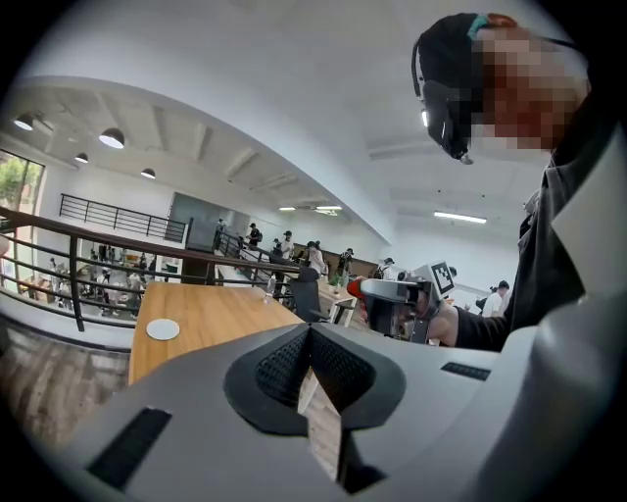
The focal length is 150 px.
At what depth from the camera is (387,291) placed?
0.22 metres

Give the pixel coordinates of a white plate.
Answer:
(163,329)

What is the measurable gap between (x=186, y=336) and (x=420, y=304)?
80.6cm

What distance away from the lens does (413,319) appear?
0.733 ft

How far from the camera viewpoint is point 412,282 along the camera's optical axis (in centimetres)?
22.5

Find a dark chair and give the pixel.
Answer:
[306,294]

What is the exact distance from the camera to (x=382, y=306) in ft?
0.79

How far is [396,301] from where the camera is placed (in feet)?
0.72

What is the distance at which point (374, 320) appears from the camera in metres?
0.25

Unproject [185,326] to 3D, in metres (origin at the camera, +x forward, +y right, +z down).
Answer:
(0.524, -0.579, 0.338)

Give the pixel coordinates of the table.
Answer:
[211, 318]

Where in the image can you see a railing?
(73, 284)

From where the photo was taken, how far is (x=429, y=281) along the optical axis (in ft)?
0.73

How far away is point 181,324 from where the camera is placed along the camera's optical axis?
52.1cm

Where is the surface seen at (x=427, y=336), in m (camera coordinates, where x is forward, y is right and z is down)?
(0.214, 0.217, 0.157)
